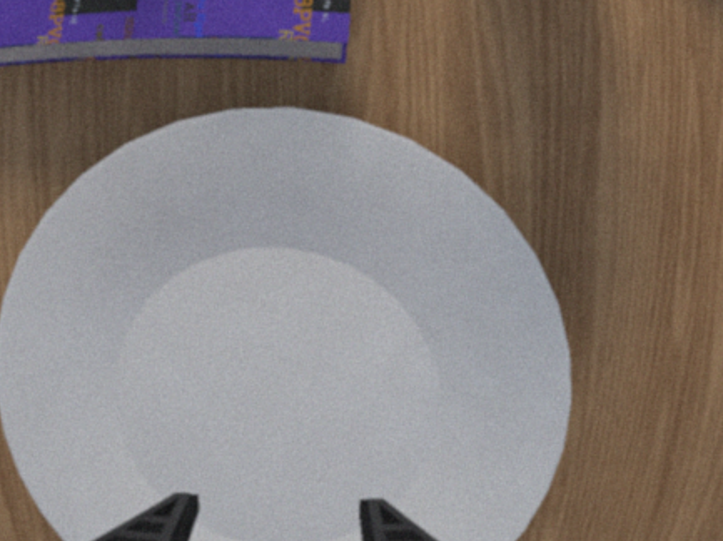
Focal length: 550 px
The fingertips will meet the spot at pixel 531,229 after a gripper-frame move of ninety-seven millimetres to the right, sixty-eight millimetres up and eighty-one millimetres forward.
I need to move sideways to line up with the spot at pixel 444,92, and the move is sixty millimetres to the right.
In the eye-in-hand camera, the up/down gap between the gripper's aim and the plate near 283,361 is fifteen millimetres up.
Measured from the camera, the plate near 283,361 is two hundred eighteen millimetres away.
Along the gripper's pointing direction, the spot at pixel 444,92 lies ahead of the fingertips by eighty-two millimetres.
